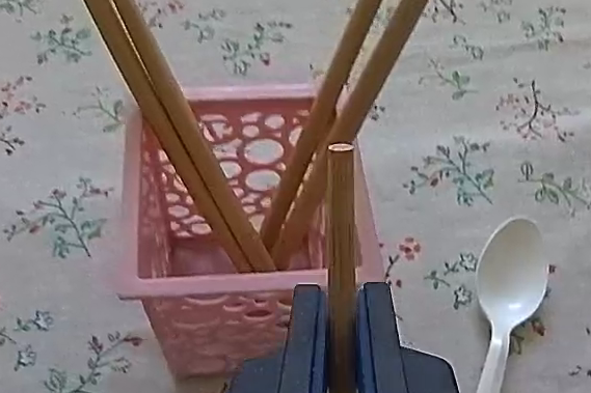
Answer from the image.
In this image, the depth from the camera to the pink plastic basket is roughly 0.206m.
